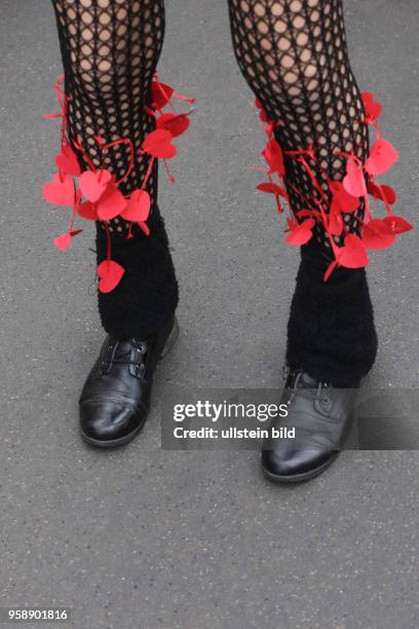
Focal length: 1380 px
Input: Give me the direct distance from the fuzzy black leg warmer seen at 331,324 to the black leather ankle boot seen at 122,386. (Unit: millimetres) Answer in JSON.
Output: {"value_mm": 316}
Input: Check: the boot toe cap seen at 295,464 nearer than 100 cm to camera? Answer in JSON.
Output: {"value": false}
